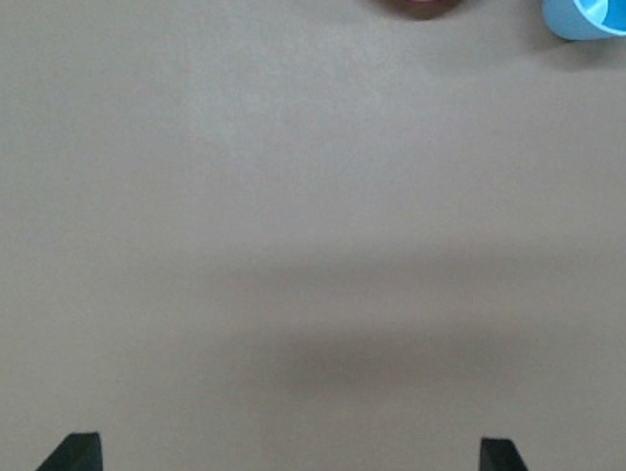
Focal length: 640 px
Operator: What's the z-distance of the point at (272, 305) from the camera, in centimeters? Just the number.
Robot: 56.8
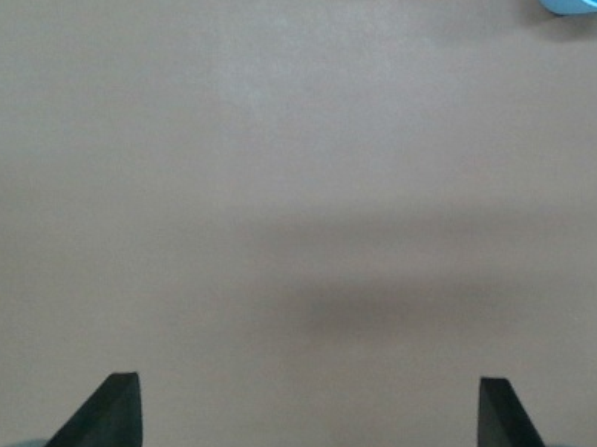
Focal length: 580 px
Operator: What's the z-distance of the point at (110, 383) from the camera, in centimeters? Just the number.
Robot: 14.9
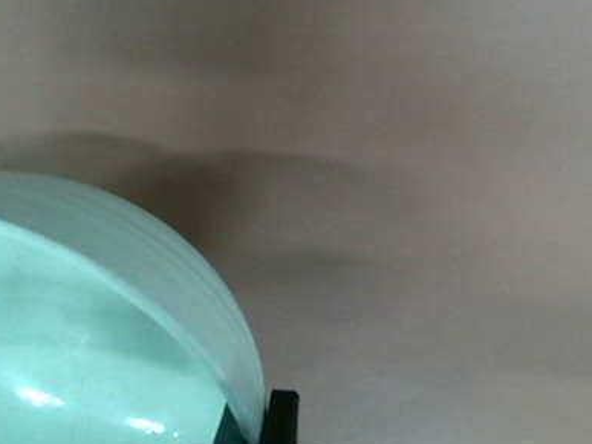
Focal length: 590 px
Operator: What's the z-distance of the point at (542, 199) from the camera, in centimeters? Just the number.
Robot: 18.2
